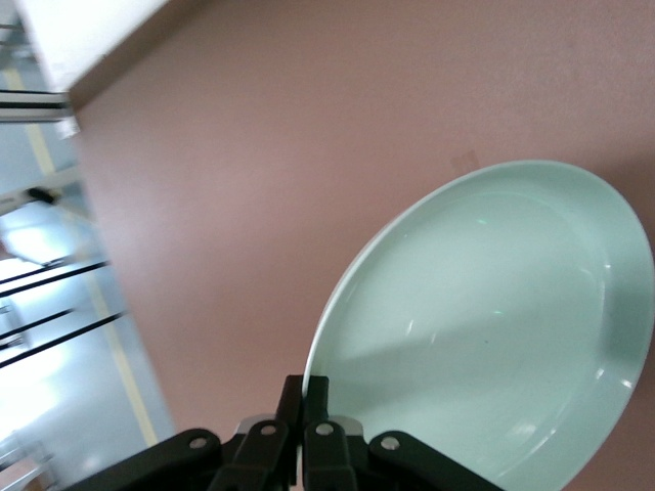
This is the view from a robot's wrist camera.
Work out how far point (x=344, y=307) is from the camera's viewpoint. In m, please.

0.157

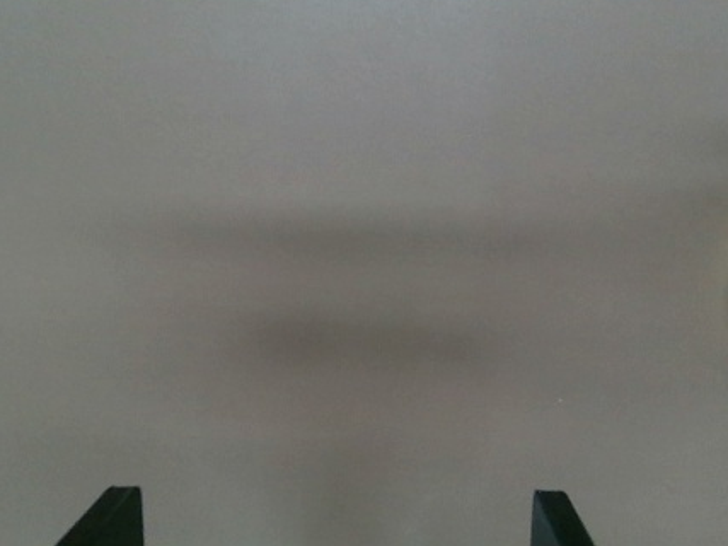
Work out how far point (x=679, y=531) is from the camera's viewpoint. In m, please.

0.663

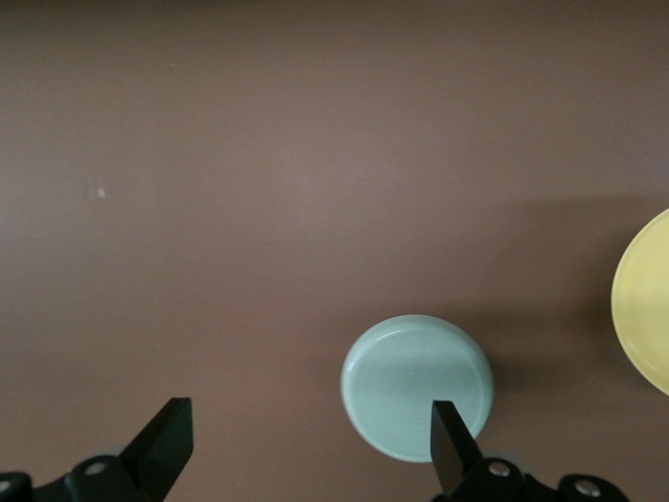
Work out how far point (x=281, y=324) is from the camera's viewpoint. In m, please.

0.512

